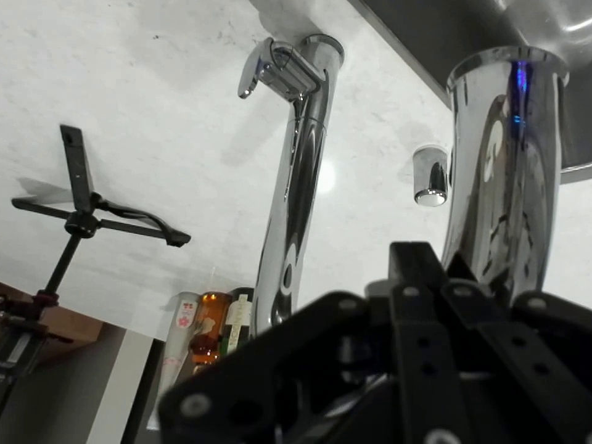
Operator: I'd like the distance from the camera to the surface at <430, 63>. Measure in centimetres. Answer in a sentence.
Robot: From the viewpoint of this photo, the surface at <430, 63> is 49.9 cm away.
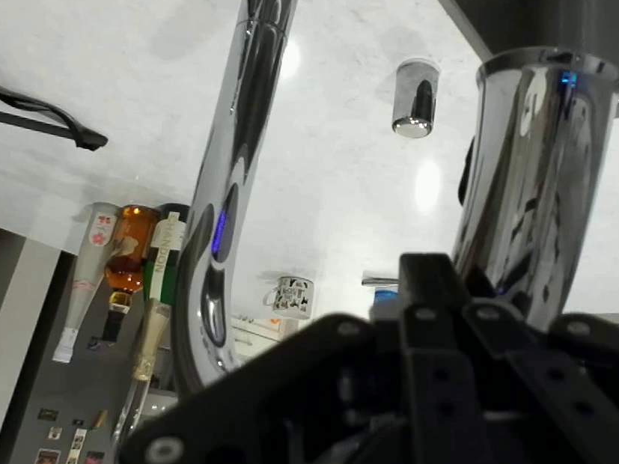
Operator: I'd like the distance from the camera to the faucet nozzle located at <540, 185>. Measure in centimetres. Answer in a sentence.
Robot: From the viewpoint of this photo, the faucet nozzle located at <540, 185> is 16.1 cm away.
